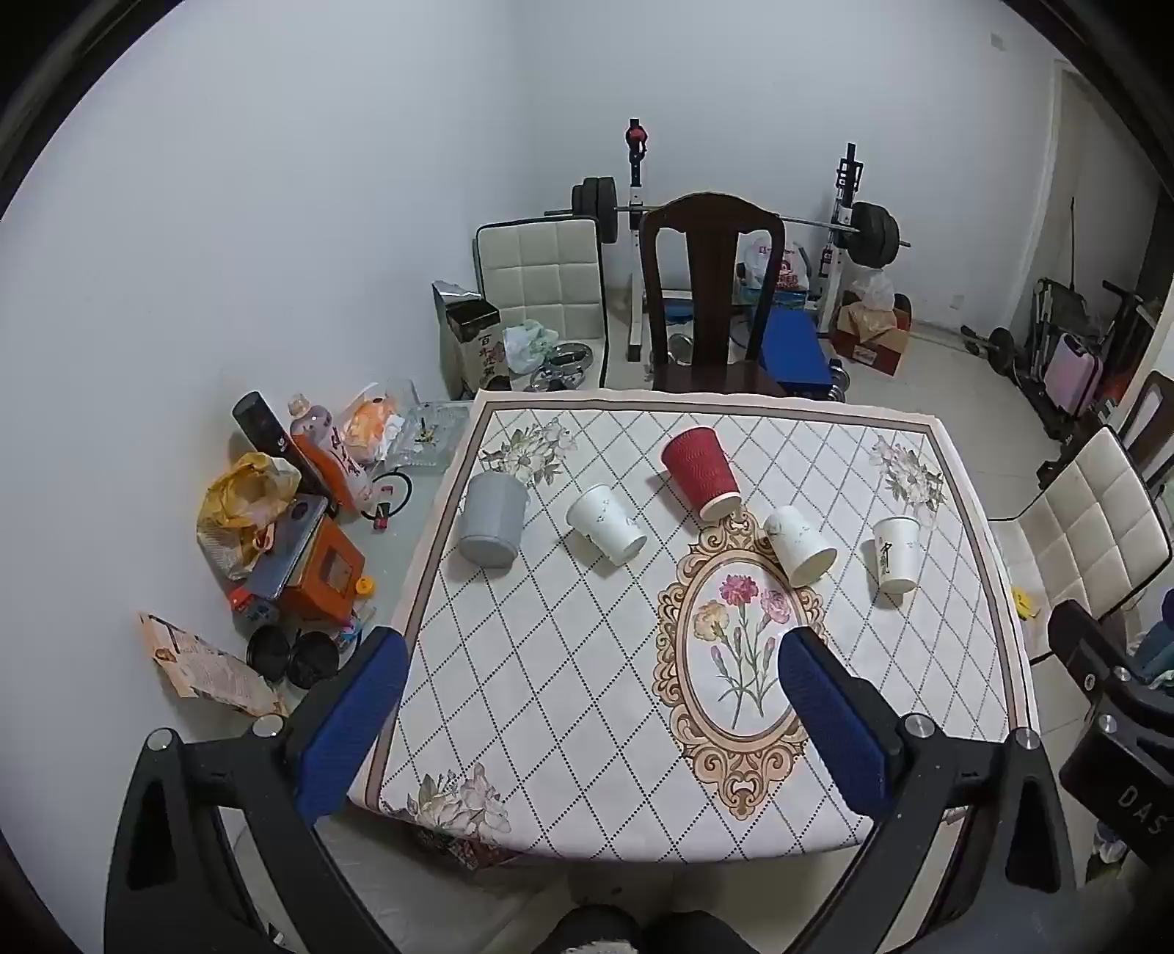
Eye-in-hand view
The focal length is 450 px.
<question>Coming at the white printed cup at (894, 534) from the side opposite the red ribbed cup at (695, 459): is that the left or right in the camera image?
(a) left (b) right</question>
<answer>b</answer>
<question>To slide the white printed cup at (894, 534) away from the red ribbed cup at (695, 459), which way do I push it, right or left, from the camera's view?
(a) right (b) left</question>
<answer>a</answer>
